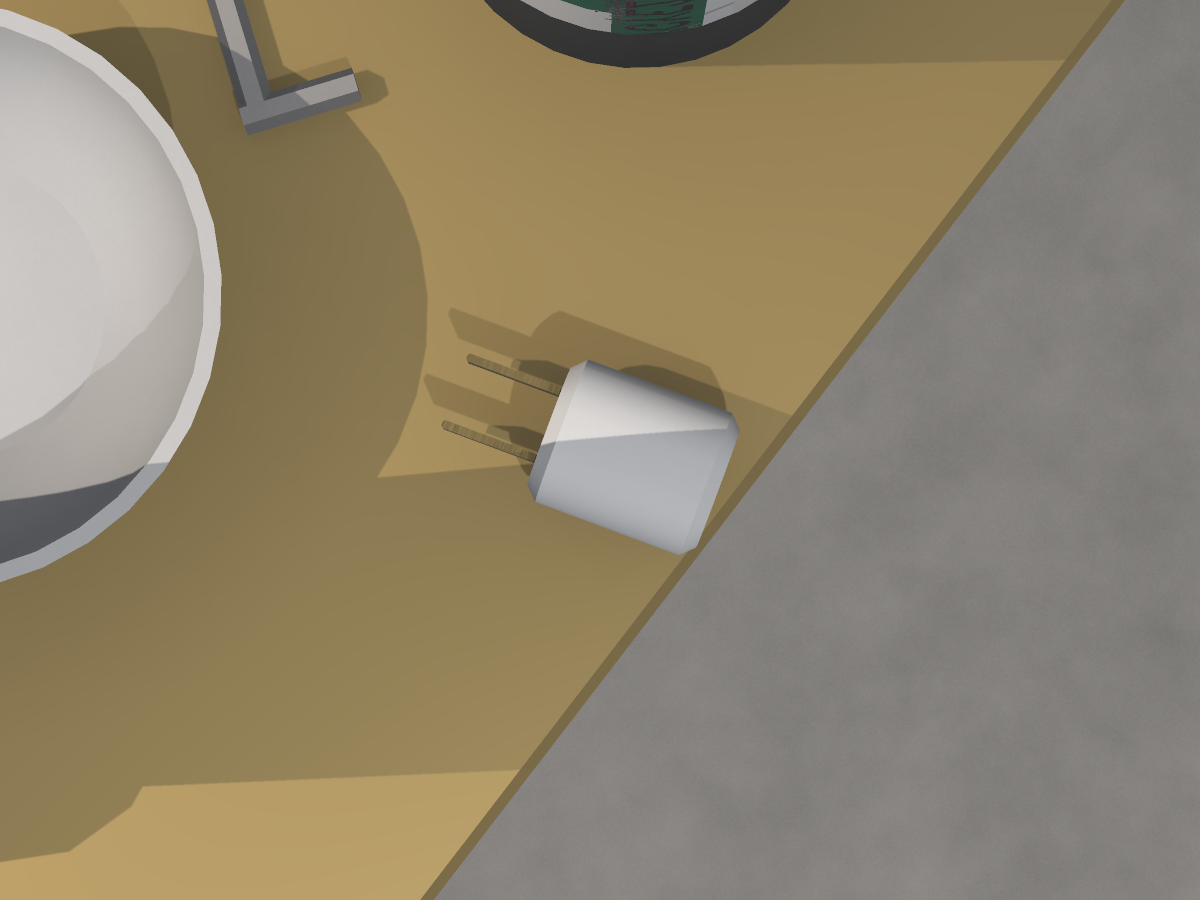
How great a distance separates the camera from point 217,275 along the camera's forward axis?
24.65 inches

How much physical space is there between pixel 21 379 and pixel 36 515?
0.029 m

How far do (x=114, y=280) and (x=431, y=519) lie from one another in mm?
72

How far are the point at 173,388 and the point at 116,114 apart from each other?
49 millimetres

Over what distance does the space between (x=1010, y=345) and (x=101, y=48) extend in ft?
2.711

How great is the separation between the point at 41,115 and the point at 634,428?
4.74 inches

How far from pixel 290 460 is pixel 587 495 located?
0.058m

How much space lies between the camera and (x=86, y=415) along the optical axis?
65.4 cm

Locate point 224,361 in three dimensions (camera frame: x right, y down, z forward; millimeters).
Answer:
(-68, -16, 661)

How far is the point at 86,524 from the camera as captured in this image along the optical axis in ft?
2.048

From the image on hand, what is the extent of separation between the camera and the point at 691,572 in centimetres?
144.5

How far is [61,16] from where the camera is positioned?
664 millimetres

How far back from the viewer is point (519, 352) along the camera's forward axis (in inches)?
26.04

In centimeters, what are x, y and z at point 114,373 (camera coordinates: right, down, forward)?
(-8.7, -1.4, 65.4)

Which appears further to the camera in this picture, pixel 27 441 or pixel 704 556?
pixel 704 556

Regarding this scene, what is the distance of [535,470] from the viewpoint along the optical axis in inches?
25.30

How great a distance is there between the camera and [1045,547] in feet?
4.742

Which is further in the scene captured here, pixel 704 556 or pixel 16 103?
pixel 704 556

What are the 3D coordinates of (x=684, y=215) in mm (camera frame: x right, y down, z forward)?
(15, -43, 662)

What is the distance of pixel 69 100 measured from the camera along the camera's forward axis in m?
0.643
